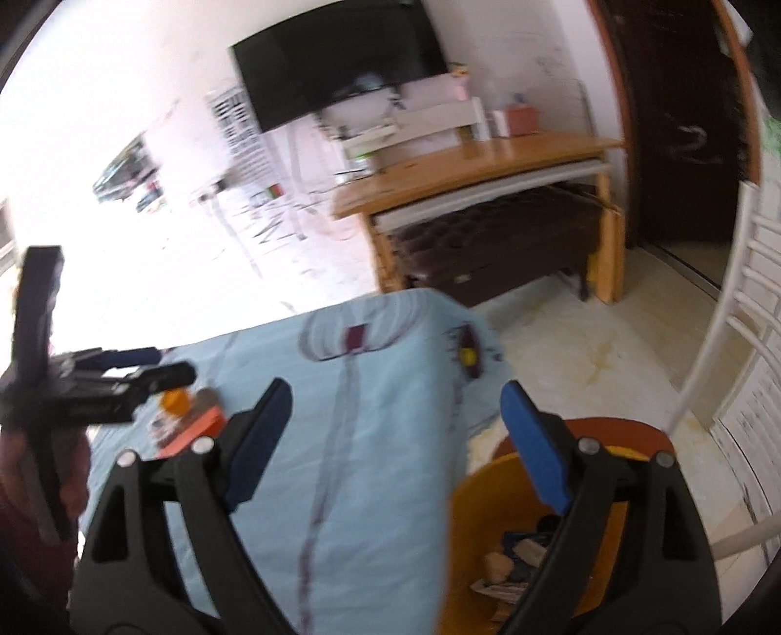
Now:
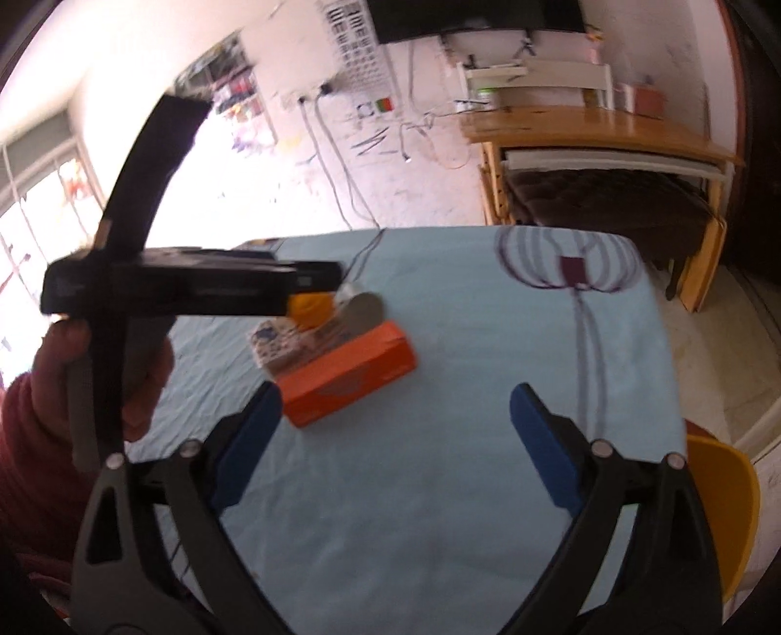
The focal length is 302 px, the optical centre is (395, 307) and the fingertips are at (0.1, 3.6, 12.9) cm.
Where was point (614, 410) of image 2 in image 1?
[354, 451]
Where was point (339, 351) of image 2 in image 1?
[189, 430]
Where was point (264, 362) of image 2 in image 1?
[154, 442]
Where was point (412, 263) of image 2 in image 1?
[247, 357]
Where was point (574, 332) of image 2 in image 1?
[336, 394]
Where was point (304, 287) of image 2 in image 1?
[153, 391]
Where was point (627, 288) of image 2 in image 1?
[400, 341]
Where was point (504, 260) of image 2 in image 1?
[304, 343]
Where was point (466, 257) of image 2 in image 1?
[282, 344]
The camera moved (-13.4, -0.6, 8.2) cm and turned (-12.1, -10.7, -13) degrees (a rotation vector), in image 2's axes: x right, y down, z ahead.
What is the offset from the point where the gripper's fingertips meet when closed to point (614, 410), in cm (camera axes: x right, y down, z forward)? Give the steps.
In image 1: (354, 451)
Lens distortion: too large to triangulate
Depth: about 13.3 cm
Right of the camera: about 12.7 cm
Down from the camera: about 5.9 cm
Offset = (right, down, depth) - fingertips = (12.7, 5.9, 13.3) - (0.1, 3.6, 12.9) = (12.6, 2.3, 0.4) cm
Between the fingers? no
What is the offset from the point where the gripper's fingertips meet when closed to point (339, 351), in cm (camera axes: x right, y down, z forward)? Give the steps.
In image 1: (189, 430)
Lens distortion: too large to triangulate
Depth: about 19.1 cm
Right of the camera: about -3.7 cm
Down from the camera: about 2.8 cm
Offset = (right, down, depth) - fingertips = (-3.7, 2.8, 19.1) - (0.1, 3.6, 12.9) = (-3.8, -0.8, 6.2) cm
Between the fingers? no
